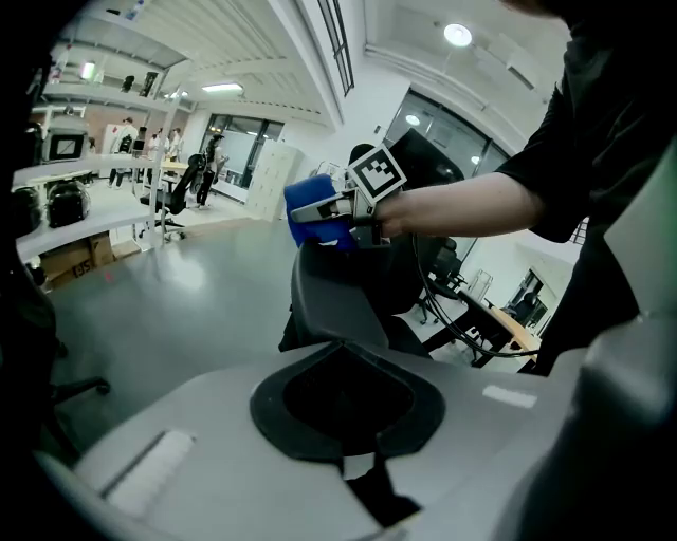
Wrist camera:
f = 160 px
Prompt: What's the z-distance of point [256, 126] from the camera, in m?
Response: 3.55 meters

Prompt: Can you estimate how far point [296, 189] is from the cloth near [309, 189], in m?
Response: 0.02 meters

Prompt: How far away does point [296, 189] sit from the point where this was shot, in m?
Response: 0.26 meters

